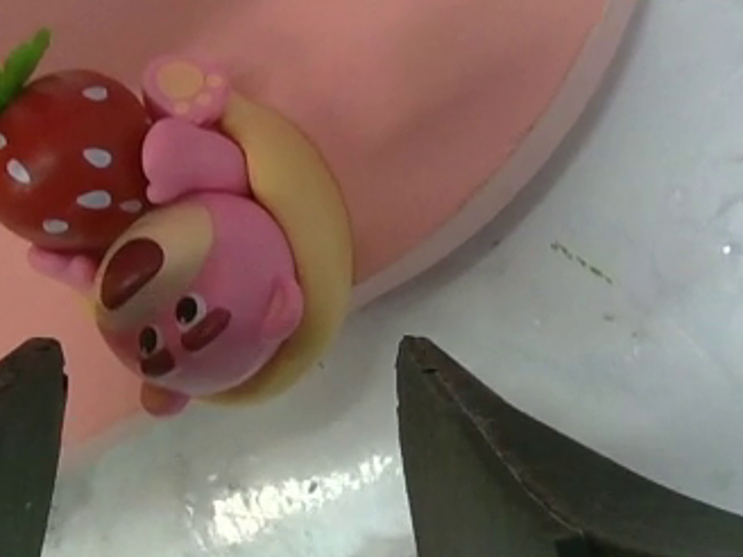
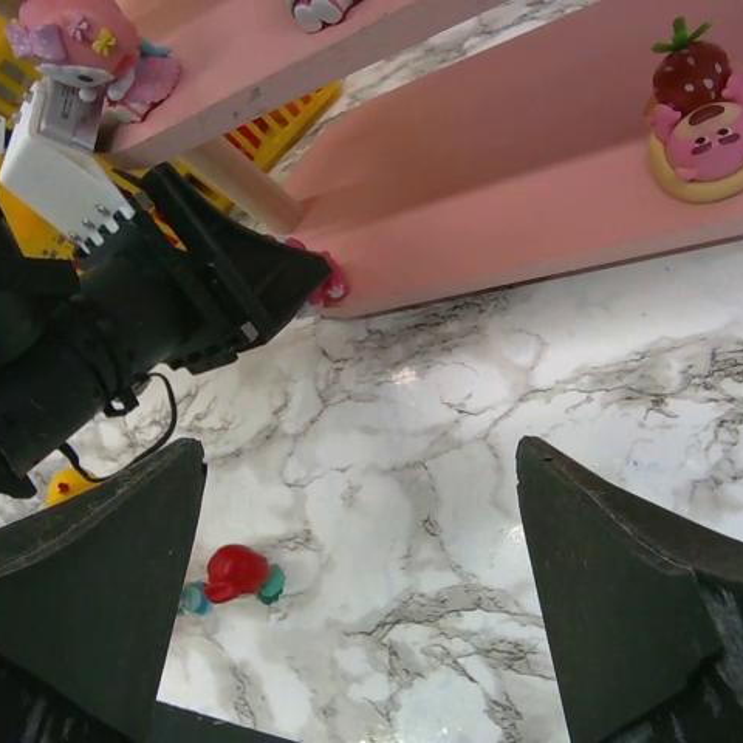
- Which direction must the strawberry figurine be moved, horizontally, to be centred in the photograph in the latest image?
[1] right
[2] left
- [2] left
